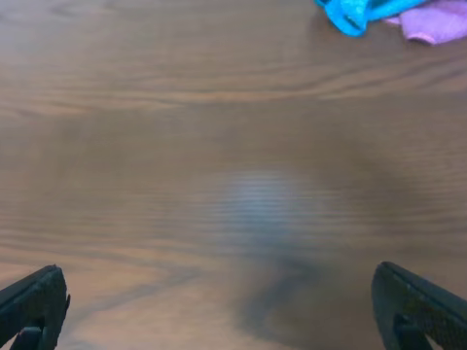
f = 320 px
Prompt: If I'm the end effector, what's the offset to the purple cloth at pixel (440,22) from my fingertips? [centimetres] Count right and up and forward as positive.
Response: [23.5, 7.9, 29.2]

